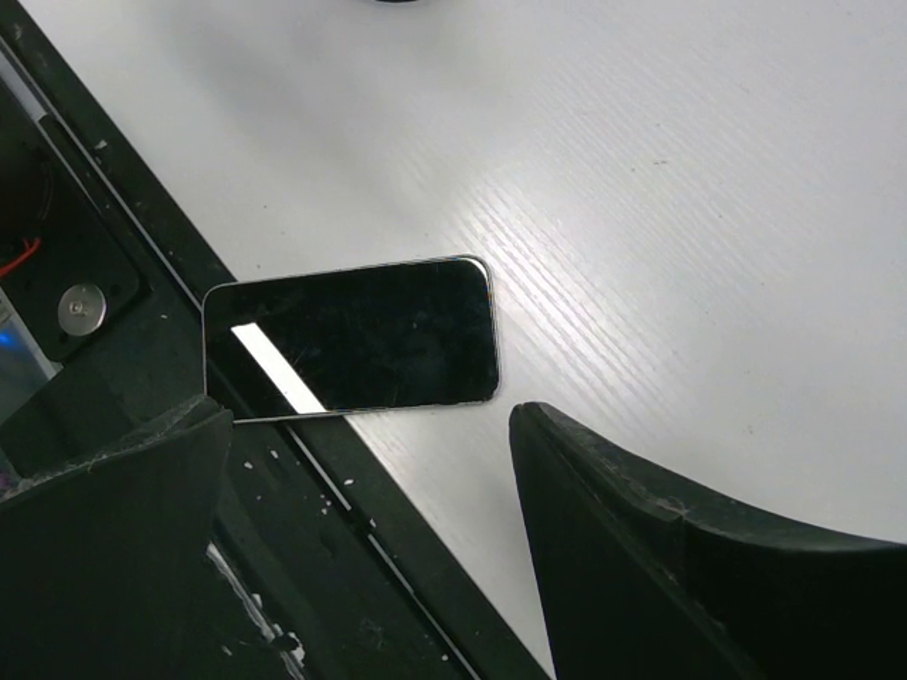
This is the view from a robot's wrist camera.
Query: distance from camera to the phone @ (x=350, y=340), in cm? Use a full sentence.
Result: Seen from the camera, the phone @ (x=350, y=340) lies at a depth of 30.1 cm.
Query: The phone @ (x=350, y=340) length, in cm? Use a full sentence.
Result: The span of the phone @ (x=350, y=340) along its longest direction is 14.9 cm.
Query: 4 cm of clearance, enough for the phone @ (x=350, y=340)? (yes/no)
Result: No
